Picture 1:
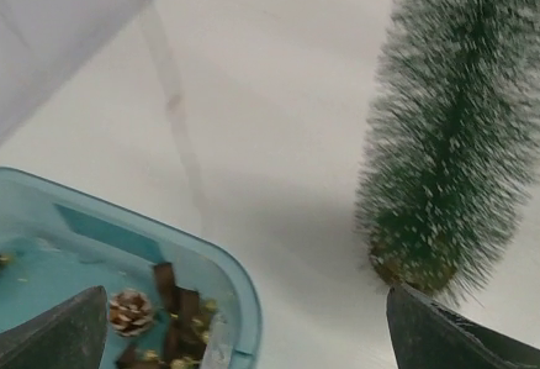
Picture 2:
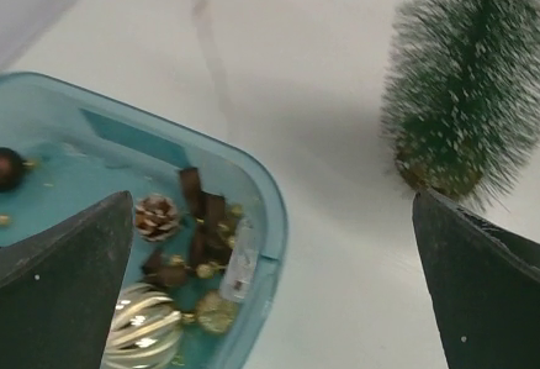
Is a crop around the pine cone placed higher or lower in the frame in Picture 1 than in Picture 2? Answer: Lower
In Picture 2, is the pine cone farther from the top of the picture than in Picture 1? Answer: No
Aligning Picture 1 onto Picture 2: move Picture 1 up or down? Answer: Up
